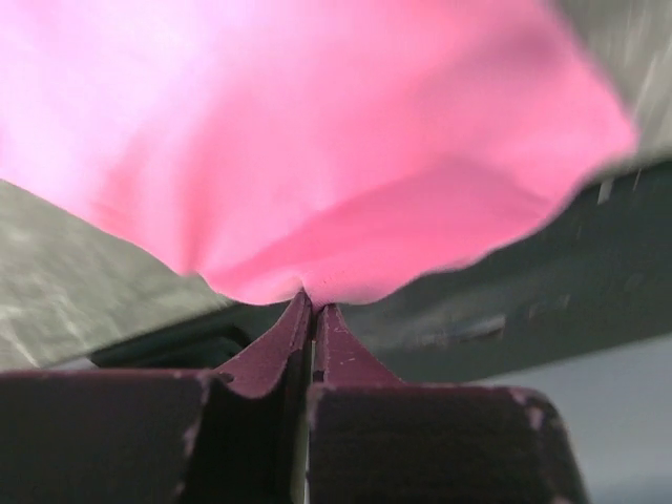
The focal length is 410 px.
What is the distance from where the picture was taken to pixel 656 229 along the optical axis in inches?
7.81

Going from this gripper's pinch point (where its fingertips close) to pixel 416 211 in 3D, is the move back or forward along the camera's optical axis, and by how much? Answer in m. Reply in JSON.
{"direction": "forward", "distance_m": 0.043}

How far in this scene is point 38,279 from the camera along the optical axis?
243 mm

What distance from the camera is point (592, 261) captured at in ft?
0.694

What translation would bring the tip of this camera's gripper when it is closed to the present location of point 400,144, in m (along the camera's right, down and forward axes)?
(0.035, -0.066, 0.029)

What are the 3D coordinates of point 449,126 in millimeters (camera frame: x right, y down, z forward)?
(49, -54, 172)

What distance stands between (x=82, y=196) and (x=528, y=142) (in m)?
0.210

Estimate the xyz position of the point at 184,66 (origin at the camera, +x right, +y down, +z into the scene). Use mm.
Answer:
(-59, -74, 161)

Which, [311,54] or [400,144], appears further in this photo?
[400,144]

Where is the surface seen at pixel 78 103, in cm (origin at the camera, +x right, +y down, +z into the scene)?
(-11.0, -6.5, 17.4)

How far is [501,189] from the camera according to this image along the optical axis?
186 mm

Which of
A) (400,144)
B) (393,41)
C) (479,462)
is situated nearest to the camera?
(479,462)

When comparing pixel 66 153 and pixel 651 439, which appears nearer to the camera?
pixel 66 153

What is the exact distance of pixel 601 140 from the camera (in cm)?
17.3

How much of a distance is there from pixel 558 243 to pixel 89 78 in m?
0.227

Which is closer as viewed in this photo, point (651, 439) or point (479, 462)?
point (479, 462)

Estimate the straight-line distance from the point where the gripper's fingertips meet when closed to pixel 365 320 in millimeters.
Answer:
100

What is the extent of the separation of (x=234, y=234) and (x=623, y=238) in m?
0.194

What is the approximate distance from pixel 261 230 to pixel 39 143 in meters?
0.108

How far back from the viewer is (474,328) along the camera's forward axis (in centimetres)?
24.3

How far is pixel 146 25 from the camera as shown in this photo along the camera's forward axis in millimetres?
153

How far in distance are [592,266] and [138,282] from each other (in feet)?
0.828

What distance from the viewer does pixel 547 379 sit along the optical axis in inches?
10.69

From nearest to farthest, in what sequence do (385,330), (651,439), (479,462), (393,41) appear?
(479,462) < (393,41) < (385,330) < (651,439)

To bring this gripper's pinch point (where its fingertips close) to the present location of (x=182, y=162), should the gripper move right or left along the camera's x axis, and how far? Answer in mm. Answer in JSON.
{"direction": "left", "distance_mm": 63}

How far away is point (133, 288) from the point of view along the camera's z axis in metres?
0.243

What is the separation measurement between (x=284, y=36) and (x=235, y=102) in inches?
1.31
